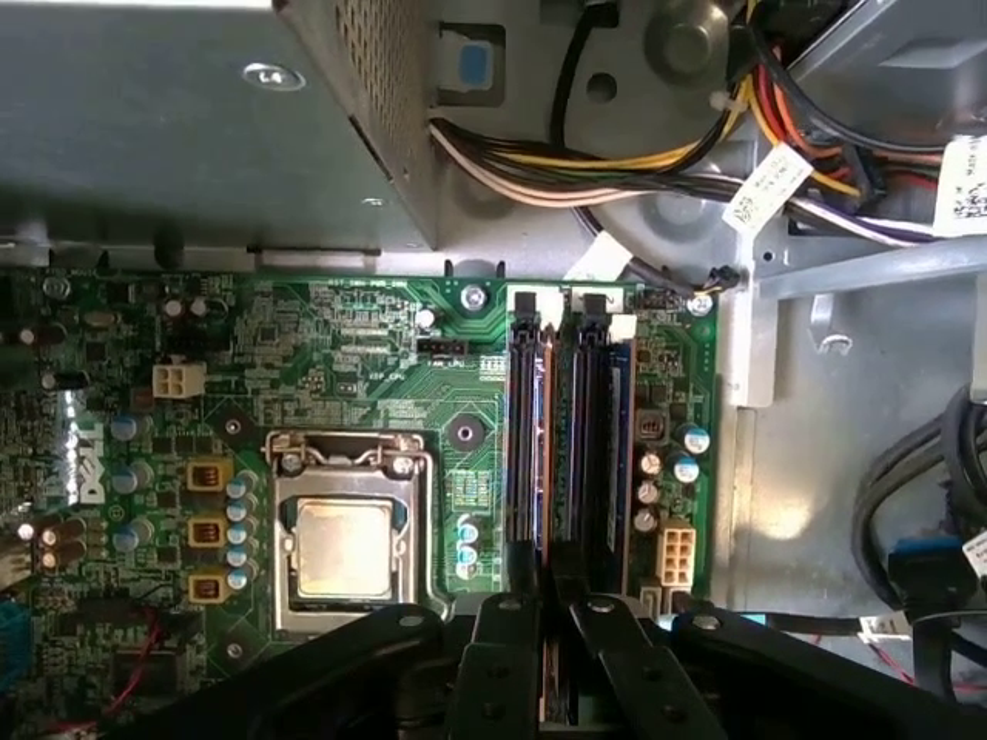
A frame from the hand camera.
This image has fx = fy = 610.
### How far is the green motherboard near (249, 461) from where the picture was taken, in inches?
Somewhere near 7.7 inches.

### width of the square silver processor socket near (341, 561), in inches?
It measures about 1.2 inches.

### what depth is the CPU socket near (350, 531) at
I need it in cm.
19.4 centimeters from the camera.

